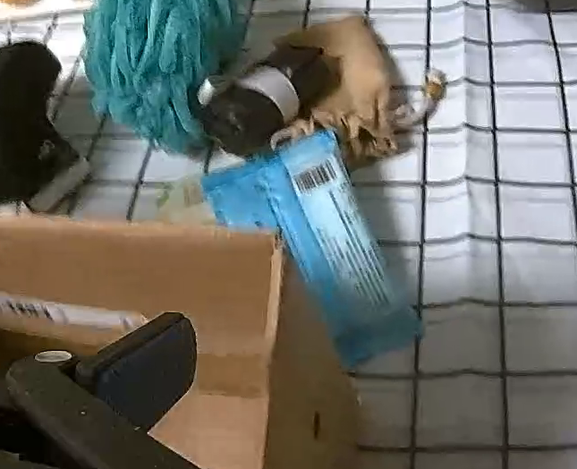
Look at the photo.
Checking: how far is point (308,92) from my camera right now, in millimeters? Estimated at 427mm.
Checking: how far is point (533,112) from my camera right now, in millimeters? Estimated at 409mm.
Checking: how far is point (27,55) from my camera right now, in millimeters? Estimated at 428mm.
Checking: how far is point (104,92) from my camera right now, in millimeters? Estimated at 420mm.
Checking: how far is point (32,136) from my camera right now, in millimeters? Estimated at 432mm.
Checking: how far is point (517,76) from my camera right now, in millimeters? Estimated at 427mm.
